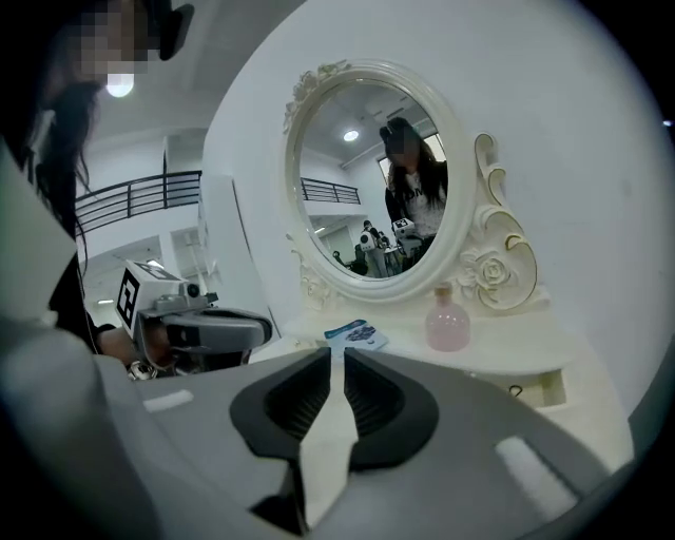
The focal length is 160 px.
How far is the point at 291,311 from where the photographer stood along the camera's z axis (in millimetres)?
840

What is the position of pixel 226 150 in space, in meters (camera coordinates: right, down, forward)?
(-0.966, -1.025, 1.026)

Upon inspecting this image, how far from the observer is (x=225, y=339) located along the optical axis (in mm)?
118

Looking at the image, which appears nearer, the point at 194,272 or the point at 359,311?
the point at 359,311

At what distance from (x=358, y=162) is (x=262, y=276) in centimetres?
94.9

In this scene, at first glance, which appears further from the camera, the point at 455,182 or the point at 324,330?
the point at 324,330

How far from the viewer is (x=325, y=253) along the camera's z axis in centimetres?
51.1

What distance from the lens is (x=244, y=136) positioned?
0.729 m

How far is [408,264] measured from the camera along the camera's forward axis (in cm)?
33.8

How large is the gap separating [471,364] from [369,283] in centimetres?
28.3

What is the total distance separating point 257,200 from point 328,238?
0.566m

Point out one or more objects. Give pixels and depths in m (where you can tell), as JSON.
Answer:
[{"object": "open drawer", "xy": [538, 388]}, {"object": "bottle", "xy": [448, 323], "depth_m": 0.214}]

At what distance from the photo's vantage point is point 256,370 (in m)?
0.068

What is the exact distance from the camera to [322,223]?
0.494 m

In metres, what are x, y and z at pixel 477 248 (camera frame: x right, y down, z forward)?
(0.241, -0.034, 0.222)

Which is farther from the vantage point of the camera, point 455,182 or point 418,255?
point 418,255

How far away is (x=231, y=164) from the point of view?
980 millimetres

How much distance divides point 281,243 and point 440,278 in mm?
638
